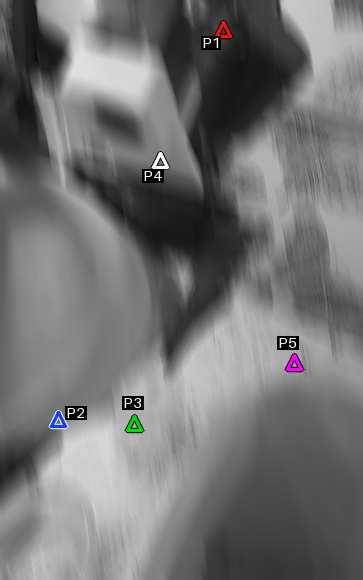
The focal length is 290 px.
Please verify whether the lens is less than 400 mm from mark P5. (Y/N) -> N
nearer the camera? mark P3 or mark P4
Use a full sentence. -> Mark P3 and mark P4 differ in depth, and the closer of them is mark P4.
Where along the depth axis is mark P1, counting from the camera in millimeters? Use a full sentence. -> The distance from the camera to mark P1 comes out to 163 mm.
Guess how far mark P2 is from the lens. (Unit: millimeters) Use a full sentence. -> Mark P2 lies at roughly 67 mm from the camera.
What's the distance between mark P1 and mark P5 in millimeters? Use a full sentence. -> Taking depth into account, mark P1 and mark P5 are 507 mm apart.
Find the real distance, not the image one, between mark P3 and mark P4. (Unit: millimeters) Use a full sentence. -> The segment joining mark P3 and mark P4 has a length of 358 mm.
